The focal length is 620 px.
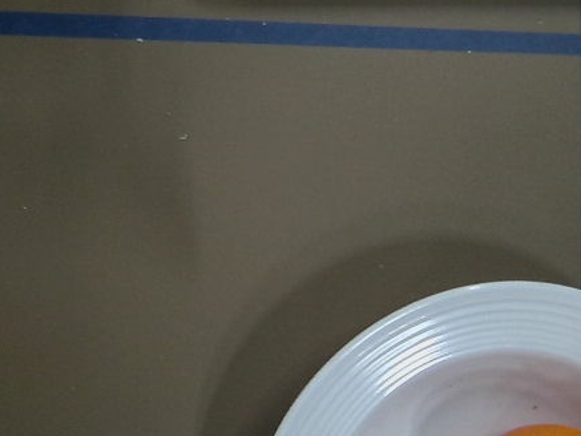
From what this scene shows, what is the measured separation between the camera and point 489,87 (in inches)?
11.37

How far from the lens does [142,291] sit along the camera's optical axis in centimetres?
26.8

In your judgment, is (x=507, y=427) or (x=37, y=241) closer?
(x=37, y=241)

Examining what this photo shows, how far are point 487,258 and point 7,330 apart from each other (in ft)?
0.710

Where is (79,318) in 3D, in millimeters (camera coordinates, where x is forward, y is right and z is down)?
(264, -91, 43)

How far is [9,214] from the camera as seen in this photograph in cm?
25.8

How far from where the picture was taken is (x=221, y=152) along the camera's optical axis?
0.271 metres

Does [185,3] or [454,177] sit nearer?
[185,3]

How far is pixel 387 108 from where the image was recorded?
0.924 feet

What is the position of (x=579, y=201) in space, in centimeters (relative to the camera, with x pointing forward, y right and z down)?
(29.8, 13.6, -0.8)

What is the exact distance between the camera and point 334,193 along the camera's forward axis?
0.917 ft

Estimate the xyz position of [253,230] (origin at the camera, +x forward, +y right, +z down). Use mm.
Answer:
(274, -17, 6)

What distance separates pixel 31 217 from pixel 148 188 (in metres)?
0.051

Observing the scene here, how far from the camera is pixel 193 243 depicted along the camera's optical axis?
10.65 inches

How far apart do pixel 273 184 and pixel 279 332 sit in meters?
0.067

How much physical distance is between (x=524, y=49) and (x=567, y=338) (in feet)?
0.430

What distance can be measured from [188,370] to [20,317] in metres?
0.076

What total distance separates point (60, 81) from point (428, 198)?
17.2 centimetres

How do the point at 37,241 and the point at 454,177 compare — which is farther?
the point at 454,177

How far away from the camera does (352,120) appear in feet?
0.916

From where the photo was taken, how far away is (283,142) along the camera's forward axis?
0.275 metres
